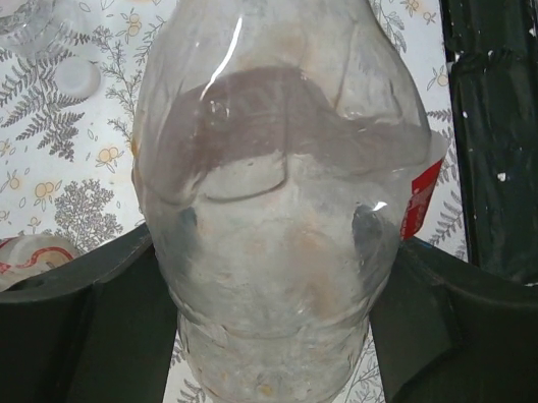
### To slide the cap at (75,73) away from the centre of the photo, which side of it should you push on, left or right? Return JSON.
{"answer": "right"}

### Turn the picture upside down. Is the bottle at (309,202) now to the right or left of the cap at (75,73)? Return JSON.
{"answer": "left"}

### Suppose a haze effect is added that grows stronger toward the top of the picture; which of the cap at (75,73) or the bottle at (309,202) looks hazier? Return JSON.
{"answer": "the cap"}

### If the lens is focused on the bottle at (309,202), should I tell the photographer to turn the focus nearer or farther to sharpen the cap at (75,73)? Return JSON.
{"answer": "farther"}

